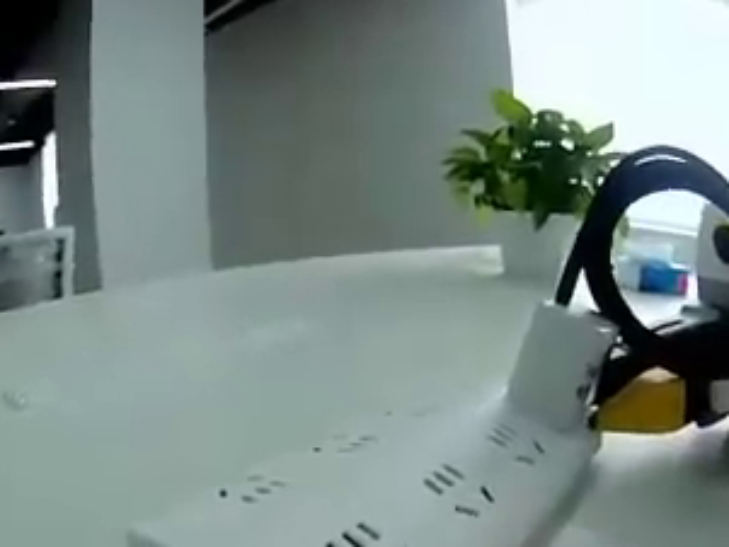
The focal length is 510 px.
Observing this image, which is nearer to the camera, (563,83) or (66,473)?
(66,473)

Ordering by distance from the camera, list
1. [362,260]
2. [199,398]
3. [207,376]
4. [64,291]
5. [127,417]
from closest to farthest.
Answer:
1. [127,417]
2. [199,398]
3. [207,376]
4. [362,260]
5. [64,291]

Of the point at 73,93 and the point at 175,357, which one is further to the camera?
the point at 73,93

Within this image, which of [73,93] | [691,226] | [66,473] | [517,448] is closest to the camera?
[517,448]

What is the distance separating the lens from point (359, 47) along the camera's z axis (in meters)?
2.827

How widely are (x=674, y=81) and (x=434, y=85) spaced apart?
1.213 metres

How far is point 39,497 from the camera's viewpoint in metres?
0.187

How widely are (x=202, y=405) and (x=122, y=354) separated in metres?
0.176

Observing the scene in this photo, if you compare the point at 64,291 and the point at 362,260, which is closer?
the point at 362,260

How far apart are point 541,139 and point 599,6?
1.686 metres

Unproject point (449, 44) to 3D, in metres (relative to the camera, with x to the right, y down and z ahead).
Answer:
(0.458, -1.213, 2.479)

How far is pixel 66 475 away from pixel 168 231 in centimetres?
276.5

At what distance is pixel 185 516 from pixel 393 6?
300.3 centimetres

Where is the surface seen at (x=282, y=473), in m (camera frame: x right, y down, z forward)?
(-0.024, 0.059, 0.143)

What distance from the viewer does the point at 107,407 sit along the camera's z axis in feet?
0.997

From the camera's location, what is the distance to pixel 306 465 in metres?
0.149

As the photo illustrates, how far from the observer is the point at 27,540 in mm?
152

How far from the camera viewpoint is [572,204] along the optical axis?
87.8 cm

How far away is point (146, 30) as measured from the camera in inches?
99.19

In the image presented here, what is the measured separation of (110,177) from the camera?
2494mm

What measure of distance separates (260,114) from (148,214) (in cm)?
115.6

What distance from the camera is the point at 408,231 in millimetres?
2795

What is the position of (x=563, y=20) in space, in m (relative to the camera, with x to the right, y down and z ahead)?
(0.948, -1.250, 2.110)
